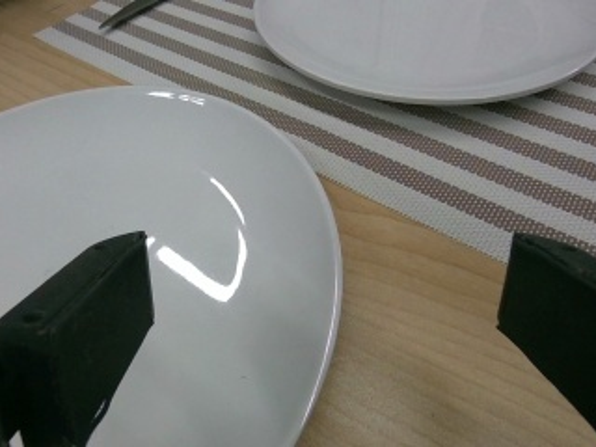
<question>How much more distant from the viewpoint is the surface at (101, 118) than the surface at (259, 259)? Round it.</question>
<answer>about 0.04 m</answer>
<question>Is it the glossy white plate @ (82, 231) or the surface at (583, 319) that's farther from the camera?</question>
<answer>the glossy white plate @ (82, 231)</answer>
<question>Checking: how far is the surface at (23, 177) from my camera right now? Round it.</question>
<answer>about 0.18 m</answer>
<question>From where this photo was taken, how far away is the surface at (224, 84)? Round it.</question>
<answer>about 0.23 m</answer>
<question>what's the real distance the surface at (224, 84) to the glossy white plate @ (82, 231)
Round it.</question>
<answer>about 0.11 m</answer>
